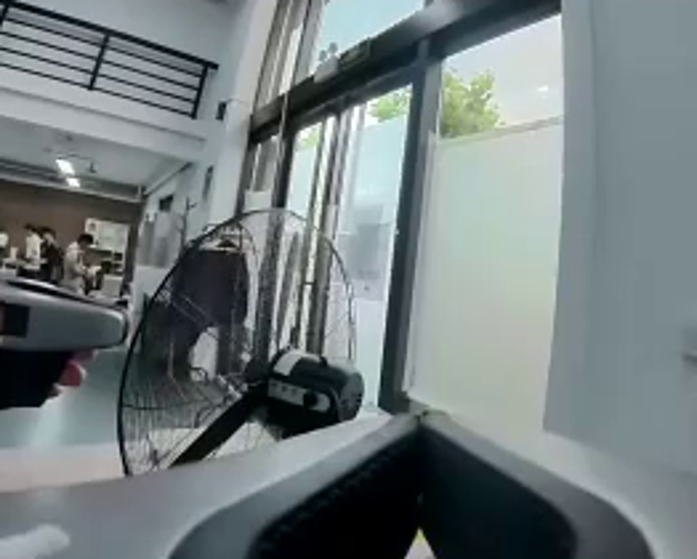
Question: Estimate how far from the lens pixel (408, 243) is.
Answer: 1.83 m

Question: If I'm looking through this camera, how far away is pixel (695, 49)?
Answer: 0.59 m

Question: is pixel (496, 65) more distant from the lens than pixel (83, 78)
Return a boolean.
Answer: False

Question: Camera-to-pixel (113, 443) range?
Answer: 2.51 m

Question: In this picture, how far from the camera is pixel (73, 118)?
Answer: 4.01 m

